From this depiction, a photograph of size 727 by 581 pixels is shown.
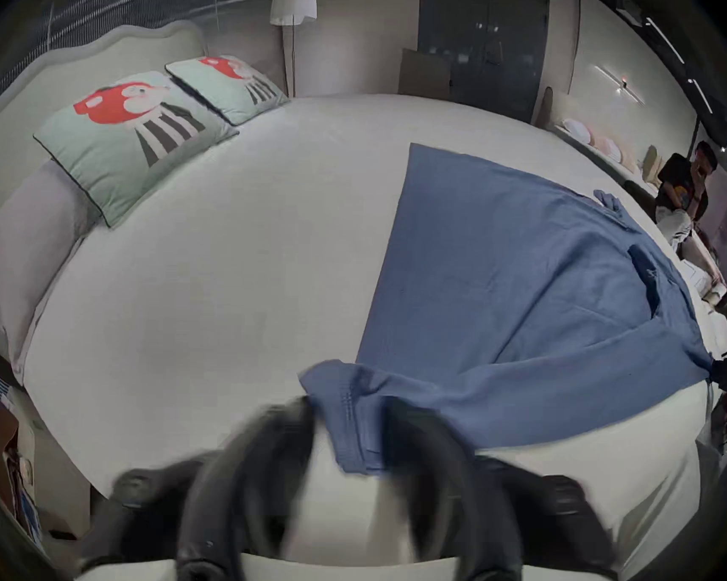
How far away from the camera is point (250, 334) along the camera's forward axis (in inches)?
6.04

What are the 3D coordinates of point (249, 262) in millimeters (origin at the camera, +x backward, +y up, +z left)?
(-195, 25, 99)

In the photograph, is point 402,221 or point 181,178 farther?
point 181,178

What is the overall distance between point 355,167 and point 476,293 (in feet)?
0.776

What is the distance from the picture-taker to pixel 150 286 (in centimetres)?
17.7

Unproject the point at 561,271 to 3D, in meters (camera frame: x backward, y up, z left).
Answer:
(-0.212, 0.023, -0.223)

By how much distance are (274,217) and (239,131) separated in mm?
539

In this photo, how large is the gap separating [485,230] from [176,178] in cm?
52.9

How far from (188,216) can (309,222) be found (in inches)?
6.92

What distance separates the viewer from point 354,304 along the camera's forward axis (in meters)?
0.172

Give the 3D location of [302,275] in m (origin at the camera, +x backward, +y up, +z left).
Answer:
(-0.188, 0.013, 0.048)

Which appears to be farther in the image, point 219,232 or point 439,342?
point 219,232

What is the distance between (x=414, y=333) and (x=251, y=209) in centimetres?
22.3

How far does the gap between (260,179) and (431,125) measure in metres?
0.465

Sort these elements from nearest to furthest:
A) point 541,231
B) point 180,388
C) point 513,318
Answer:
point 180,388
point 513,318
point 541,231

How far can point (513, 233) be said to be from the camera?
0.824 ft

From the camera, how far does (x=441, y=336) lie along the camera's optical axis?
172 mm

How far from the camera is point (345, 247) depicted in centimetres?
20.8

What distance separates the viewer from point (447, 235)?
9.46 inches

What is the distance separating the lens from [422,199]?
10.37 inches

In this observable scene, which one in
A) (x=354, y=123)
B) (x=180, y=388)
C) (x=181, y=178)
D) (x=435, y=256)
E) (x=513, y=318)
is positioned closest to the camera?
(x=180, y=388)

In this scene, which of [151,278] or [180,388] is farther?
[151,278]

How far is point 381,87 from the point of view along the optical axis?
188.2cm
